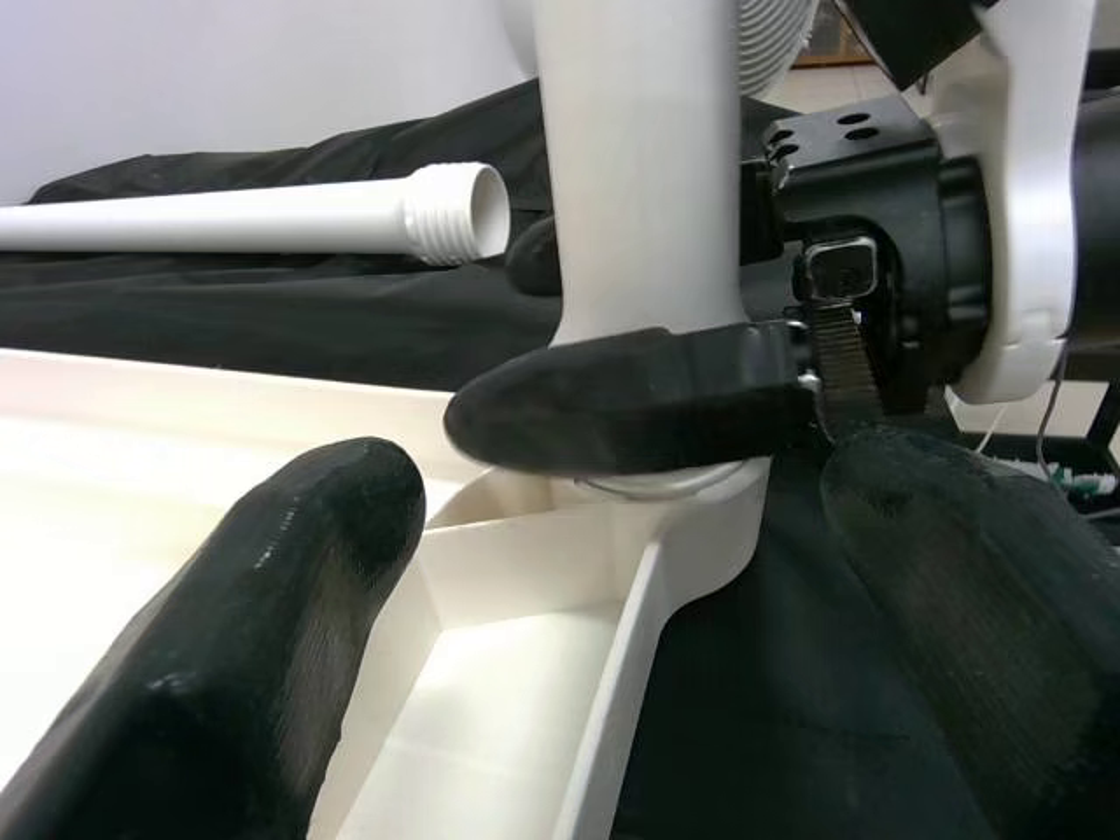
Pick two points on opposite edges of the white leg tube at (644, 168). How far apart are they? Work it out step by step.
Physical size ≈ 3.4 cm
Endpoints: (552, 171), (737, 165)
Apparent size = √((737 − 552)² + (171 − 165)²) = 185 px
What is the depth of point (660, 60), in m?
0.115
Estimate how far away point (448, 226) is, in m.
0.348
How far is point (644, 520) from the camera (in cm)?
15.3
